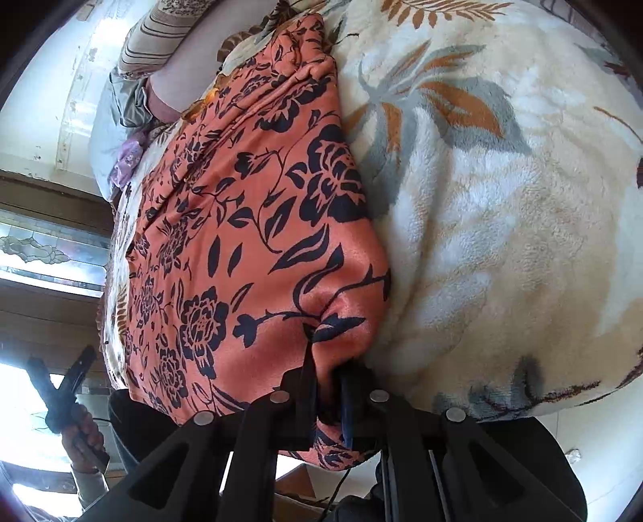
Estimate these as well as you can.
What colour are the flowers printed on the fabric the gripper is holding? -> The printed flowers are black or very dark navy.
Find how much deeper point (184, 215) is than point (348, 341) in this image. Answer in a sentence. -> Depth difference is 16.7 centimetres.
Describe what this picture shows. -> A black gripper holds a floral cloth over a bed covered with a soft patterned blanket, with a person's hand holding a black device at the left edge.
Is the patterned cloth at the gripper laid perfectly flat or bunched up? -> It is bunched up where it meets the gripper.
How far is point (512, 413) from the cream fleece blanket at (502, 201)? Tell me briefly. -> ~9.9 centimetres
